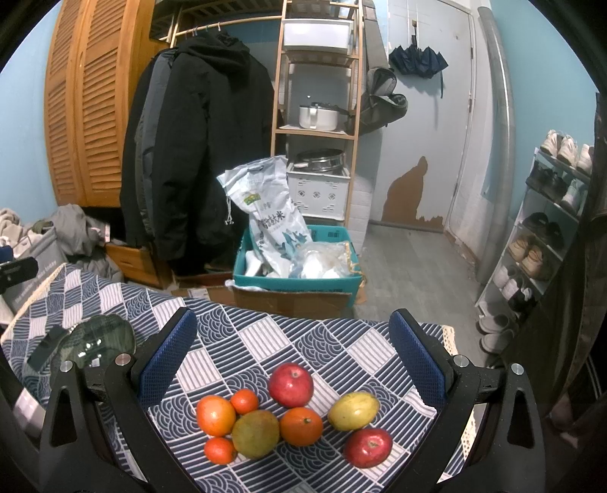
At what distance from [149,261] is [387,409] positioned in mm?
1013

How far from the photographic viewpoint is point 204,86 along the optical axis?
1.795 feet

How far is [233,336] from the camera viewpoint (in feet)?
1.382

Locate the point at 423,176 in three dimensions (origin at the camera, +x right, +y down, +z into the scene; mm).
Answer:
(956, -505, 1475)

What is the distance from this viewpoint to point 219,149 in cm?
62.6

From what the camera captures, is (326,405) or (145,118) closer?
(326,405)

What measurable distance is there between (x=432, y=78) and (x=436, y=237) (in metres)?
1.212

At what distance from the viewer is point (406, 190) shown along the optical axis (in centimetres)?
155.3

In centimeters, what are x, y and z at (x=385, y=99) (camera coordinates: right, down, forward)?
(31.6, -50.0, 64.8)

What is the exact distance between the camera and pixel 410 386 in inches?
13.00

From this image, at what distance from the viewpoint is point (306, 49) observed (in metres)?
0.602

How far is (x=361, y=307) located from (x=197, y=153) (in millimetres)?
903

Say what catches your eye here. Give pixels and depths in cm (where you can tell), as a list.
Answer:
- yellow fruit (354, 410): 26.5 cm
- greenish fruit (255, 433): 22.7 cm
- worktop (266, 334): 42.6 cm
- red apple (367, 448)

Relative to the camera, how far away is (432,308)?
3.237ft

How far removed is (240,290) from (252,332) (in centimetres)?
21.7

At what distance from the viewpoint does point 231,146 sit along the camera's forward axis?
650 millimetres

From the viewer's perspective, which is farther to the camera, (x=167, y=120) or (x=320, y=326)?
(x=167, y=120)

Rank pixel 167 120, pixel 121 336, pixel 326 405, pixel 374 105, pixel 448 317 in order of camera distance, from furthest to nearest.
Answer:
pixel 448 317 → pixel 374 105 → pixel 167 120 → pixel 121 336 → pixel 326 405
